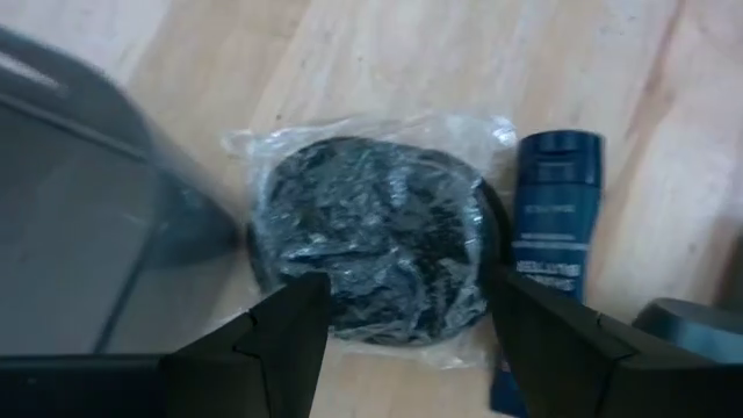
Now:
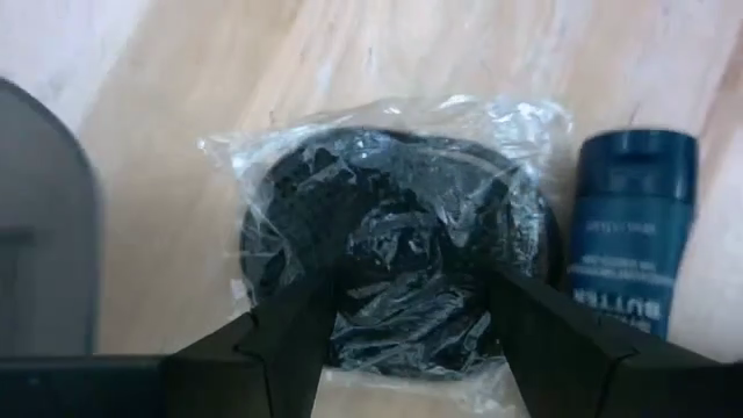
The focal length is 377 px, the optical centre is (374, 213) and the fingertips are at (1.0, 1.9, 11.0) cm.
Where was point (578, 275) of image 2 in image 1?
[519, 249]
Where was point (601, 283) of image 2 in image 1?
[536, 254]
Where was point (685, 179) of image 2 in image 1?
[594, 169]
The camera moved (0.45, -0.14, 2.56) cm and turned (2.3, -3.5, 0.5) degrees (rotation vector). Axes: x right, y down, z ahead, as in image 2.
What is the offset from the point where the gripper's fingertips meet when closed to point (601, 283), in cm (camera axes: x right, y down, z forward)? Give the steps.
Same point in image 1: (536, 254)
Lens distortion: small, but the shift is too small to rely on once the turn is undone
Depth ≈ 9.8 cm
Right of the camera = (x - centre x) · depth / focal length = (601 - 374) · 9.8 / 377 = 5.9 cm
Down from the camera = (y - centre y) · depth / focal length = (283 - 213) · 9.8 / 377 = 1.8 cm
From the fingertips = (right, down, depth) - fingertips = (5.9, 1.8, 9.8) - (1.0, 1.9, 11.0) = (4.9, -0.1, -1.2) cm
Is that point where the fingertips would close? maybe
